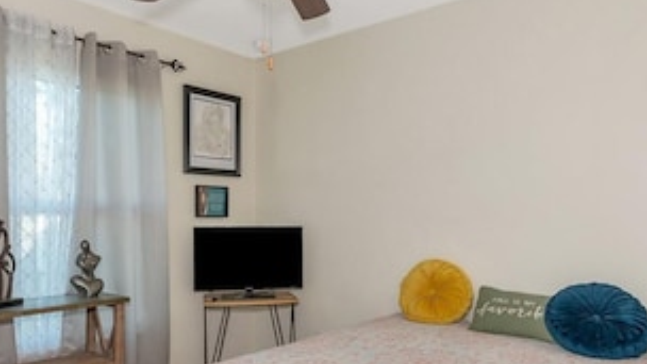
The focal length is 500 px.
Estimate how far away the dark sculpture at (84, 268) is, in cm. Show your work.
Edge pixels: (89, 242), (76, 293)
Physical size ≈ 29.8 cm
Apparent size = sqrt((89 - 76)^2 + (293 - 242)^2) = 53 px
Depth = focal length * physical size / apparent size = 500 * 29.8 / 53 = 281.1 cm
